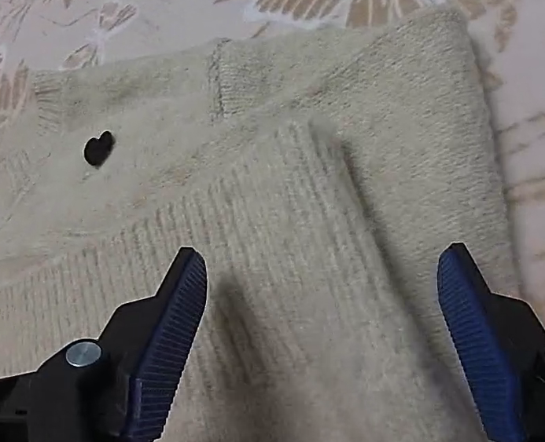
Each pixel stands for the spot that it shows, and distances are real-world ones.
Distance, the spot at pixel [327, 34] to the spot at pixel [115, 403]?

A string stretched from the spot at pixel [327, 34] to the spot at pixel [115, 403] would measure 0.157 metres.

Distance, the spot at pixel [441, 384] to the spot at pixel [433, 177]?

The 3D distance between the spot at pixel [441, 384] and the spot at pixel [433, 177] comes to 0.062 metres.

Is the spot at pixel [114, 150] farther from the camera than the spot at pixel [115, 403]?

Yes

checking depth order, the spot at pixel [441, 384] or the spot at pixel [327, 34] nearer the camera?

In the depth comparison of the spot at pixel [441, 384] and the spot at pixel [327, 34], the closer one is the spot at pixel [441, 384].

